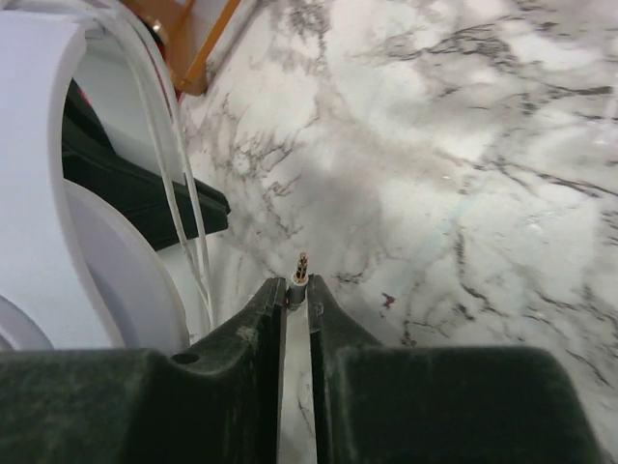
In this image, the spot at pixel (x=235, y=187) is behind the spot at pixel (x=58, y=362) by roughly 0.239 metres.
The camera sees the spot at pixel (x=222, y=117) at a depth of 0.332 metres.
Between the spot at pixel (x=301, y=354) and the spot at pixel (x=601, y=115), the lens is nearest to the spot at pixel (x=601, y=115).
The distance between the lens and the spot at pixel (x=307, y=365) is 0.167 metres.
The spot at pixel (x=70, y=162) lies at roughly 0.172 metres from the camera.
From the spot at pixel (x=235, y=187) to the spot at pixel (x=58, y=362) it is 0.246 metres.
